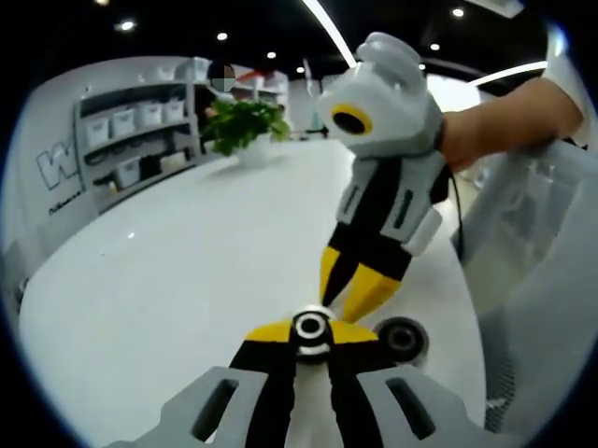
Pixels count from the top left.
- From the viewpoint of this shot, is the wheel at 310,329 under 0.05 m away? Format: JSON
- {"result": false}
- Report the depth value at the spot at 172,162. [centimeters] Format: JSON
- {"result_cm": 189.6}
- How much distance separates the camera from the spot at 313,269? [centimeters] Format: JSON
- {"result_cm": 20.2}
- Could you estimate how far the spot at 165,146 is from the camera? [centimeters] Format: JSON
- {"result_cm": 201.0}
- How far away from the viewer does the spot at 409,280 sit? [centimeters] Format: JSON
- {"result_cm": 17.1}
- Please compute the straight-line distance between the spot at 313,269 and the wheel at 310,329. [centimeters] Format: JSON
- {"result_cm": 8.6}
